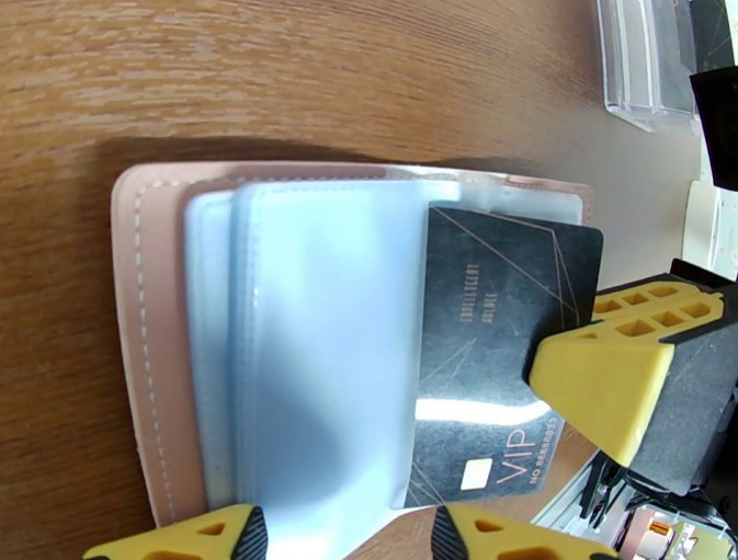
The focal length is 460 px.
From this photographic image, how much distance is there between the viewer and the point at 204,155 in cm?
7.2

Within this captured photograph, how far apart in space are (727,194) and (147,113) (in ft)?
2.29

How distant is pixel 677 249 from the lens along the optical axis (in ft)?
1.22

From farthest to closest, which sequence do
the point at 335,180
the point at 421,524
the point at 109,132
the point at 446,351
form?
the point at 421,524 → the point at 446,351 → the point at 335,180 → the point at 109,132

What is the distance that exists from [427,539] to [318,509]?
0.08 metres

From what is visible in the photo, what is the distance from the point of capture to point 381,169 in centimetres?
9.7

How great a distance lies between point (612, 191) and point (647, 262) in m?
0.11

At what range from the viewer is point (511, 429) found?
0.389 ft

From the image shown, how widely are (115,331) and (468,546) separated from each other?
0.231 ft

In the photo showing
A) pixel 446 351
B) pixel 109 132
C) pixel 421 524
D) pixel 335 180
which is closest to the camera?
pixel 109 132

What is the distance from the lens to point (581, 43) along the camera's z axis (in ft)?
0.52

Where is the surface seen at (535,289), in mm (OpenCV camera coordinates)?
(41, 2, 109)

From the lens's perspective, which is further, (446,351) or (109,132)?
(446,351)

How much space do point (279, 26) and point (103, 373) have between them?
0.228 ft

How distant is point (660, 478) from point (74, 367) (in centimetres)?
13.8

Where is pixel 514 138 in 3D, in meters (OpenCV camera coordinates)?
(0.045, -0.044, 0.133)

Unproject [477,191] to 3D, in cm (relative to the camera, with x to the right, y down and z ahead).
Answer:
(2.6, -2.1, 10.7)

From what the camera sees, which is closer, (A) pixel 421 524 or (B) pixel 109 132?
(B) pixel 109 132

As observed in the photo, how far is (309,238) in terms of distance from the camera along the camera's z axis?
0.253ft

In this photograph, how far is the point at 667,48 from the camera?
0.588ft

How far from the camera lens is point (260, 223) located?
0.231 feet

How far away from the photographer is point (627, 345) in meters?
0.10

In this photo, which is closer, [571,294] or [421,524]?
[571,294]
